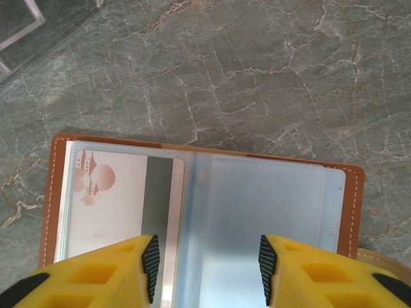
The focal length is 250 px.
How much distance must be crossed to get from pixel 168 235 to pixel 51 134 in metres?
0.085

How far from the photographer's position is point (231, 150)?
13.0cm

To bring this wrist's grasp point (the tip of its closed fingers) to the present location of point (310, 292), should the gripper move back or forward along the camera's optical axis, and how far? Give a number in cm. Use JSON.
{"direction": "back", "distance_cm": 3.9}

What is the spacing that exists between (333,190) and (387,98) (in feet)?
0.180

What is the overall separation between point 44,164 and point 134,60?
0.245 feet

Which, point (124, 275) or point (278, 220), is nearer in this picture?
point (124, 275)

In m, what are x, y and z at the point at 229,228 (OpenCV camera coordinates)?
(0.010, 0.036, 0.119)

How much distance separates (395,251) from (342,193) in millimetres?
43

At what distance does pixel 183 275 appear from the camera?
0.395 feet

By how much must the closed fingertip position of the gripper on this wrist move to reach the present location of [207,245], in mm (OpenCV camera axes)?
(-1, 9, 26)

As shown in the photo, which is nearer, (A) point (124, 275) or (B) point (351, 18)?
(A) point (124, 275)

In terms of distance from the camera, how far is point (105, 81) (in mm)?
134

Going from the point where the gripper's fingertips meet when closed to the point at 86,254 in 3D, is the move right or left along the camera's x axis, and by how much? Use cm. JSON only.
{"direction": "left", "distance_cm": 3.6}

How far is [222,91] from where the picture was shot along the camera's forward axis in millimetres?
130

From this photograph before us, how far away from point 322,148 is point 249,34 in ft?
0.226

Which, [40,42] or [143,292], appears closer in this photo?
[143,292]

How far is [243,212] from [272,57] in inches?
3.11

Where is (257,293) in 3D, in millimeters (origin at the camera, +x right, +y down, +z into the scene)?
(23, 67, 119)

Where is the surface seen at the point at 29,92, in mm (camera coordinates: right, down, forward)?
(-98, -33, 137)

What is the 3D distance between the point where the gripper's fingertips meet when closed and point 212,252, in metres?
0.029

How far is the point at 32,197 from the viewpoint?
0.450 feet

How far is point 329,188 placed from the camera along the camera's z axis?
11.8 centimetres

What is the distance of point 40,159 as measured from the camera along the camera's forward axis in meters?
0.137

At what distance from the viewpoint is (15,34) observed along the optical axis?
13.6 cm

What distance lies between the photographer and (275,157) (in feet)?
0.406
